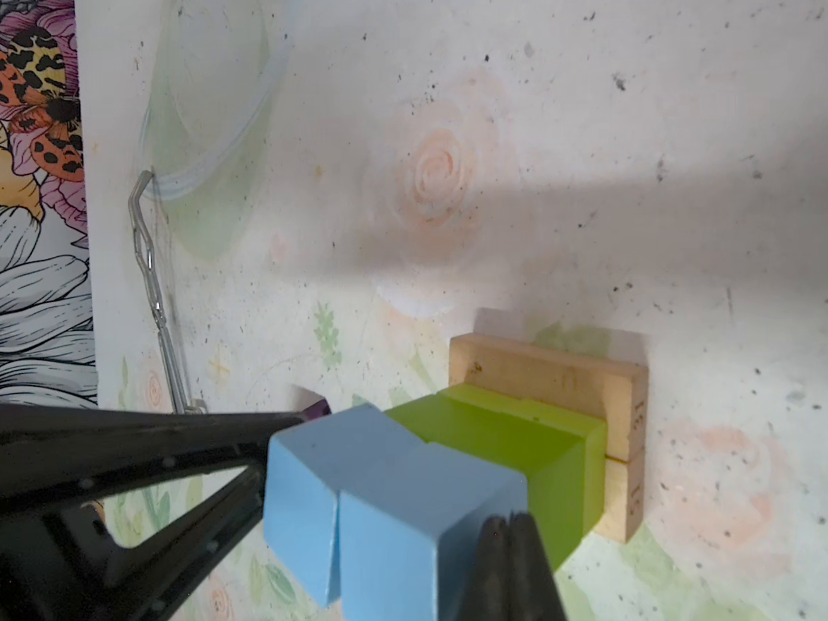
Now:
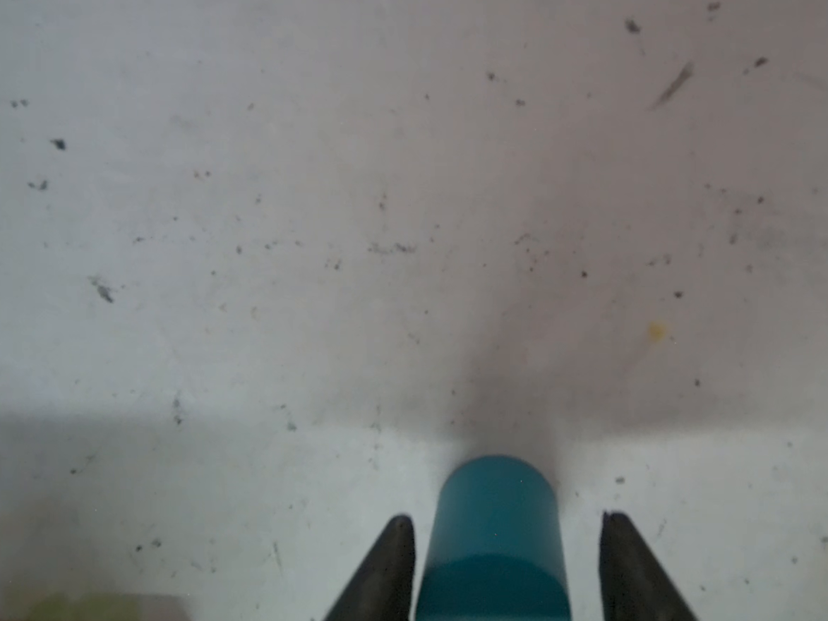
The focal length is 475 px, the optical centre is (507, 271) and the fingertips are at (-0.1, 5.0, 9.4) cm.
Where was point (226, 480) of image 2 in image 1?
[692, 229]
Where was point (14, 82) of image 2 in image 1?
out of view
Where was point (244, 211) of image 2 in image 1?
out of view
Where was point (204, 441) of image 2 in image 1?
[678, 194]
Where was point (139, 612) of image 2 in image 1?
[608, 345]
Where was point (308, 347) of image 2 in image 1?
[783, 97]
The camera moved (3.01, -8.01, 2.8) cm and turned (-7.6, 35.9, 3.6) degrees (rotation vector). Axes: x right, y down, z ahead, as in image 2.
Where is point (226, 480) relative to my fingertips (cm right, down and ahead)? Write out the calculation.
Same point in image 1: (692, 229)
Lens distortion: small
With the camera's turn undone = (692, 229) rotated by (7.6, -35.9, -3.6) degrees = (378, 163)
Parallax in y = 163 - 480 = -317 px
Pixels from centre = 163 - 271 = -108 px
Depth = (focal length · move down - pixels from centre · move ahead) / parallax = (475 · (-8.01) - (-108) · 2.8) / (-317) = (-3804.75 - (-302.4)) / (-317) = -3502.35 / (-317) = 11.0 cm
Right of the camera ≈ -6.5 cm
Down from the camera ≈ 4.5 cm
From the fingertips = (right, down, depth) - fingertips = (-6.5, 4.5, 11.0) - (-0.1, 5.0, 9.4) = (-6.4, -0.5, 1.6) cm
Between the fingers? no
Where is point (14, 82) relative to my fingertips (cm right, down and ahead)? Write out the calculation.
Same point in image 1: out of view, so can't triangulate
Depth by eye ≈ 10.0 cm
Right of the camera ≈ -10.4 cm
Down from the camera ≈ -3.8 cm
From the fingertips = (right, down, depth) - fingertips = (-10.4, -3.8, 10.0) - (-0.1, 5.0, 9.4) = (-10.3, -8.8, 0.6) cm
Between the fingers? no
